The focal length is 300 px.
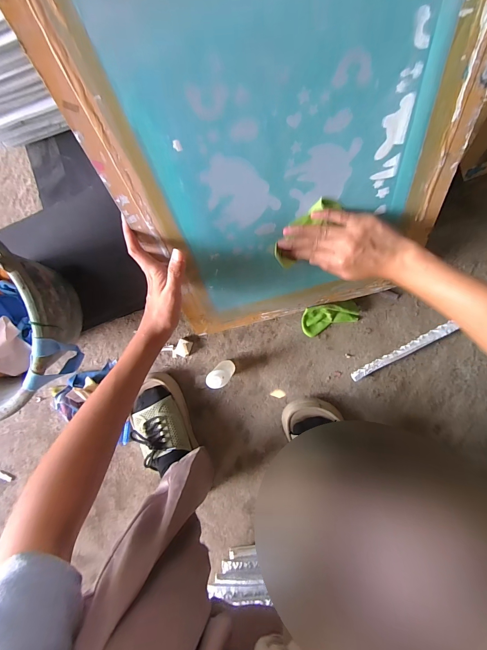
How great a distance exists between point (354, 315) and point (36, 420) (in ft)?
2.13

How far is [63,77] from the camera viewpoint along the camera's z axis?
0.740 ft

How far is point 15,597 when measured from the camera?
0.19 m

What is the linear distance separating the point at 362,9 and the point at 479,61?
123 millimetres

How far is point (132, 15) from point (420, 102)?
0.26 metres

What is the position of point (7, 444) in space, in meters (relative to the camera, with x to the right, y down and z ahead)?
(-0.477, 0.241, 0.594)

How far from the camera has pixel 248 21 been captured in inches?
8.66

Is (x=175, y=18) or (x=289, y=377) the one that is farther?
(x=289, y=377)

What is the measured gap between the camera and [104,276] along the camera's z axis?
1.773ft

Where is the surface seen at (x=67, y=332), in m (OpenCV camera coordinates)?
(-0.261, 0.011, 0.435)

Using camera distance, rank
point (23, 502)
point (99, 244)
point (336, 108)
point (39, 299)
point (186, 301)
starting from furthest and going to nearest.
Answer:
point (99, 244) > point (186, 301) > point (39, 299) > point (336, 108) > point (23, 502)

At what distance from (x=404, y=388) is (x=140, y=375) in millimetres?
466

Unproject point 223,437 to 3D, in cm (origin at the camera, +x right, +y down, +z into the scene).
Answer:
(-3.8, 21.6, 56.7)

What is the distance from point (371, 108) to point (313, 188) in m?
0.09

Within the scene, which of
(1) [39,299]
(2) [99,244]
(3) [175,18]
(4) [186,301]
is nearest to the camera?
(3) [175,18]

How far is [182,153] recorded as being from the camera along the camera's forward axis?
0.28 m

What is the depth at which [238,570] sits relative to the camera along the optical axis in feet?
1.74

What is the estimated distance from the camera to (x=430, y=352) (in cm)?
53.5

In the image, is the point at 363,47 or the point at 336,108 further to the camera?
the point at 336,108

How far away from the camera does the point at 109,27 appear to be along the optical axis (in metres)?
0.21

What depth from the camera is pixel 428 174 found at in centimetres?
34.6

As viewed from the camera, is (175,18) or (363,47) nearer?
(175,18)

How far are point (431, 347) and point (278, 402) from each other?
11.39 inches
